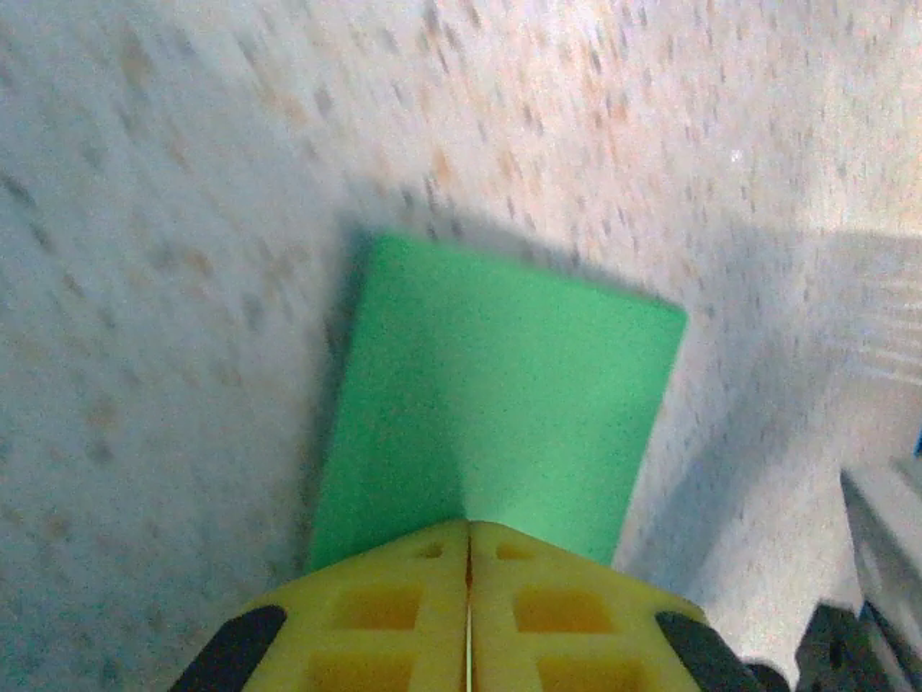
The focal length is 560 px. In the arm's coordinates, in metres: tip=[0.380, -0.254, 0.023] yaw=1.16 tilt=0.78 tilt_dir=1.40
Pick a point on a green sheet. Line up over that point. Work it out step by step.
Green sheet: at (504, 385)
Spot straight below the gripper: (432, 526)
Offset right in the image ≈ 0.010 m
Offset up in the image ≈ 0.027 m
Image right, in the arm's axes = (cos(yaw), sin(yaw)) = (cos(1.16), sin(1.16)) = (0.399, 0.917)
Image up, in the arm's axes = (-sin(yaw), cos(yaw)) = (-0.917, 0.399)
Move = offset right × image right + offset up × image up = 0.010 × (0.399, 0.917) + 0.027 × (-0.917, 0.399) = (-0.021, 0.020) m
Goal = tip + move = (0.380, -0.254) + (-0.021, 0.020) = (0.359, -0.234) m
Length of the move = √((-0.021)² + 0.020²) = 0.029 m
Lined up before the move (within 0.02 m)? 0.029 ≥ 0.02, so no
